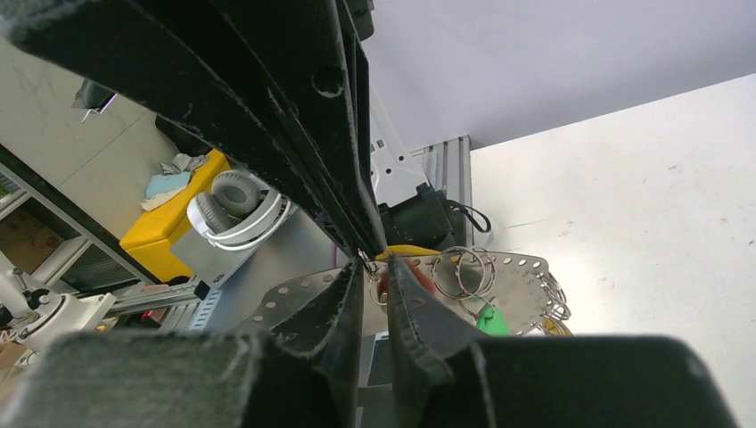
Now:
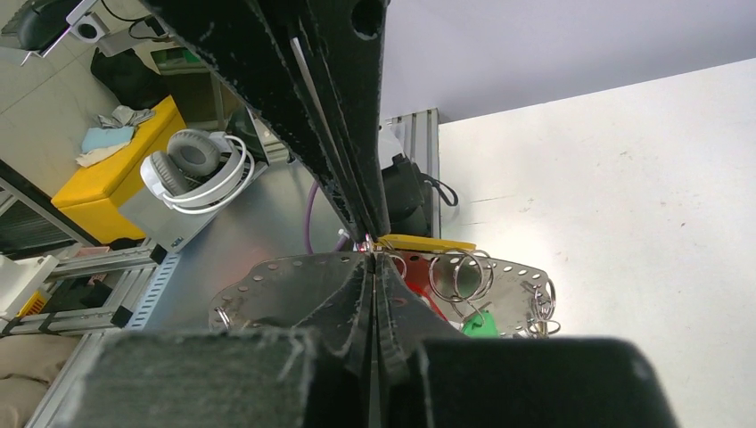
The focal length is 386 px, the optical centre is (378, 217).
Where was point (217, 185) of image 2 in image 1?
[255, 221]
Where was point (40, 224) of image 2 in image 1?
[110, 265]
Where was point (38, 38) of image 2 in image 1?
[96, 99]
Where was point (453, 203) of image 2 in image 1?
[485, 230]
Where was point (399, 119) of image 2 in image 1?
[431, 148]
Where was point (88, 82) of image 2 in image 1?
[153, 134]
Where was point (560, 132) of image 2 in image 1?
[599, 150]
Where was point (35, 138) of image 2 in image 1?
[108, 187]
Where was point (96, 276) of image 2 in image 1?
[148, 313]
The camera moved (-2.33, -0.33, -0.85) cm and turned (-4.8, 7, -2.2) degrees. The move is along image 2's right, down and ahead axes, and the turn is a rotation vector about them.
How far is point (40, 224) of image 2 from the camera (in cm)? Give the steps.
In image 1: (110, 265)
Lens distortion: small
Without the rotation = (110, 265) rotated by (4.8, -7, 2.2) degrees = (34, 223)
Parallax in x = 34 − 40 = -6 px, too small to triangulate
Depth by eye ≈ 225.6 cm
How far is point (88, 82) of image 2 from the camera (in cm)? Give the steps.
In image 1: (153, 134)
Lens distortion: small
Without the rotation = (153, 134) rotated by (4.8, -7, 2.2) degrees = (82, 80)
Parallax in x = 82 − 88 = -6 px, too small to triangulate
Depth by eye ≈ 235.8 cm
